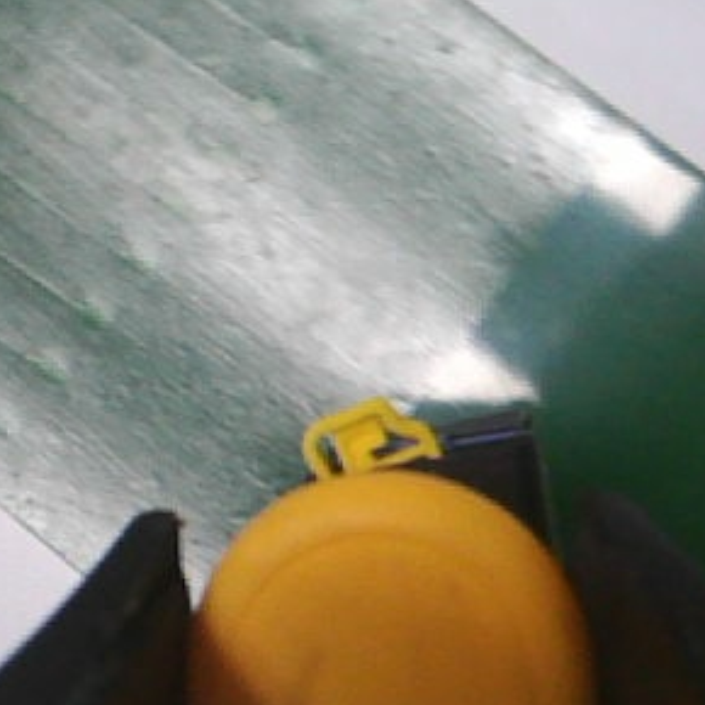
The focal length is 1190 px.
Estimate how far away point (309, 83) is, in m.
0.264
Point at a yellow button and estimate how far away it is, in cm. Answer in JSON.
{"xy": [390, 662], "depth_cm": 9.4}
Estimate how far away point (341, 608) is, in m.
0.096
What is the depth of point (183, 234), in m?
0.262
